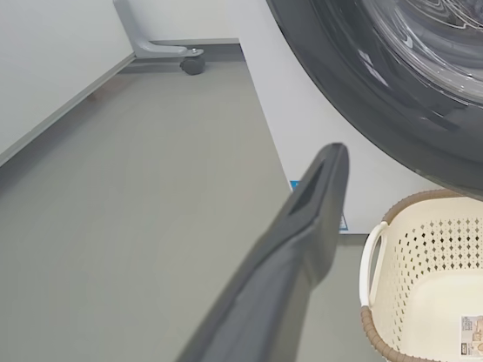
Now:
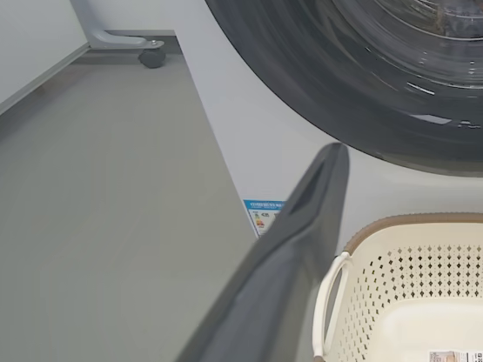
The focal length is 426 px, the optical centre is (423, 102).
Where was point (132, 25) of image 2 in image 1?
[174, 35]
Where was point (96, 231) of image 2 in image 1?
[153, 218]
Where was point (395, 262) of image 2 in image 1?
[427, 235]
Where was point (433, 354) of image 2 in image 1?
[465, 318]
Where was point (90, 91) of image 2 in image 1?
[137, 97]
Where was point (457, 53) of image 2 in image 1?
[479, 42]
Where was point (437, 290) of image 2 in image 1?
[466, 262]
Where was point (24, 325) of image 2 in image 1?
[96, 300]
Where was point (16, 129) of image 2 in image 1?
[74, 132]
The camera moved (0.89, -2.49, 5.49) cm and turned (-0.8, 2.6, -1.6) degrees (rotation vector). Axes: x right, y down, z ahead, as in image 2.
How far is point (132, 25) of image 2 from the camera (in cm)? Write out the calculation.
Match in image 1: (174, 35)
Lens distortion: too large to triangulate
Depth ≈ 102.1 cm
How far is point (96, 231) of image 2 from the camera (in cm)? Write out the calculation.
Match in image 1: (153, 218)
Lens distortion: too large to triangulate
Depth ≈ 64.3 cm
